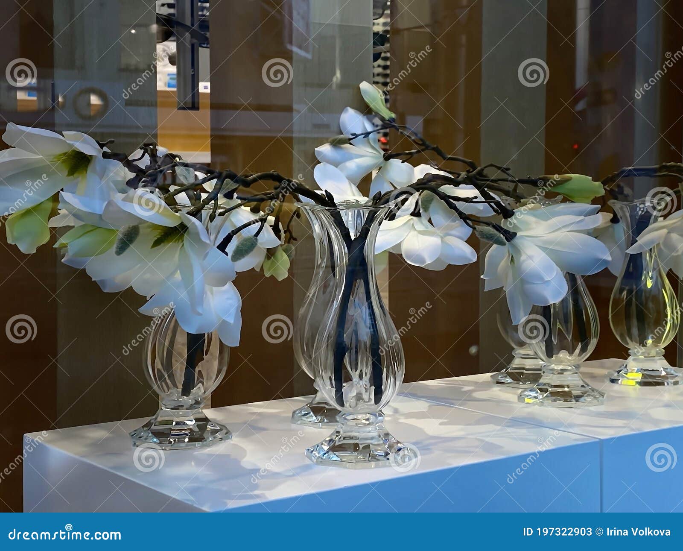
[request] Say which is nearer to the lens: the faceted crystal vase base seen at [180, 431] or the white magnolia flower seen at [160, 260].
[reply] The nearer one is the white magnolia flower.
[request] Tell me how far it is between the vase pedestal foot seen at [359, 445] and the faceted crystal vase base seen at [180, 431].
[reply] roughly 24cm
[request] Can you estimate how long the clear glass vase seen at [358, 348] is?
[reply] It measures roughly 30cm.
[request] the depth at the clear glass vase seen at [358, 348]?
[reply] Looks like 138cm.
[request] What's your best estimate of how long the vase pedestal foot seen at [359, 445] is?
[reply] Looks like 12cm.
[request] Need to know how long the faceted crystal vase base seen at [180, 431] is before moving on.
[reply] Around 13cm long.
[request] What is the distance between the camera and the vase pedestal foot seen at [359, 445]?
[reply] About 139cm from the camera.
